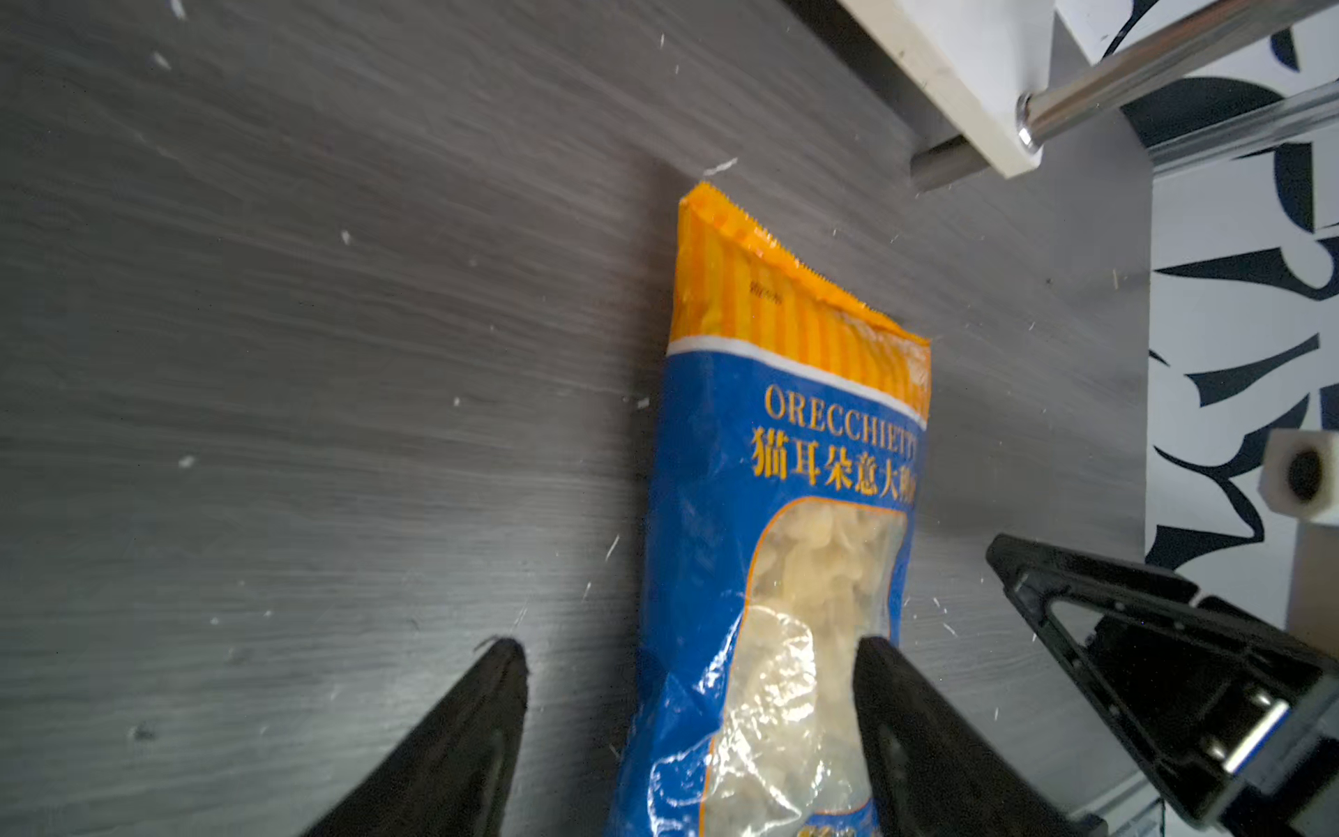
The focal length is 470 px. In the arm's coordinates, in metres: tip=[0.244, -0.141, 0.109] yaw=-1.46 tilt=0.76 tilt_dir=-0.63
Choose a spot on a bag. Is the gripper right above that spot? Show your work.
Bag: pixel (797, 379)
Where the gripper would land: (537, 560)
Offset right in the image ≈ 0.085 m
Offset up in the image ≈ 0.065 m
Image right, in the arm's axes = (cos(yaw), sin(yaw)) = (cos(-1.46), sin(-1.46)) = (0.111, -0.994)
Image up, in the arm's axes = (-sin(yaw), cos(yaw)) = (0.994, 0.111)
Move = offset right · image right + offset up · image up = 0.085 · (0.111, -0.994) + 0.065 · (0.994, 0.111) = (0.074, -0.077) m
New position = tip + move = (0.244, -0.141) + (0.074, -0.077) = (0.318, -0.218) m
Distance to move = √(0.074² + (-0.077)²) = 0.107 m
Lined up (within 0.02 m)? 0.107 ≥ 0.02, so no
